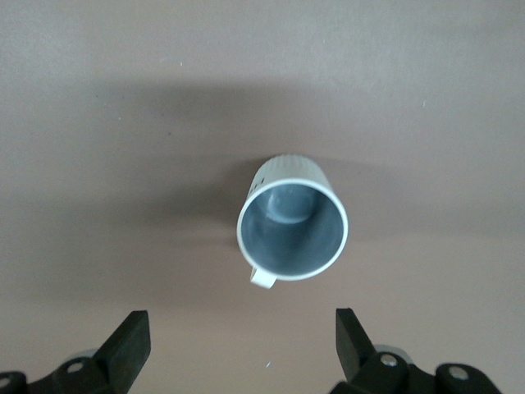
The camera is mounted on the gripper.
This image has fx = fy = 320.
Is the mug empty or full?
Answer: Empty
Vertically, in the gripper's view, how far is the cup near <292, 231> from the jaws' center line (metres)? Tell me briefly.
Answer: I'd say 0.007 m up.
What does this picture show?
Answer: A white mug sits on a plain greyish-beige surface, with two black gripper fingers reaching in from the bottom edge.
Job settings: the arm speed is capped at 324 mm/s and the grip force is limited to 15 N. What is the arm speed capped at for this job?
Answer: The arm speed is capped at 324 mm/s.
Is the cup near <292, 231> still farther away than 0.4 m along the line the tool tip is pointing?
Answer: no
Tell me the sideways offset of the cup near <292, 231> relative to the end effector. [metres] Tell me briefly.
Answer: 0.041 m right.
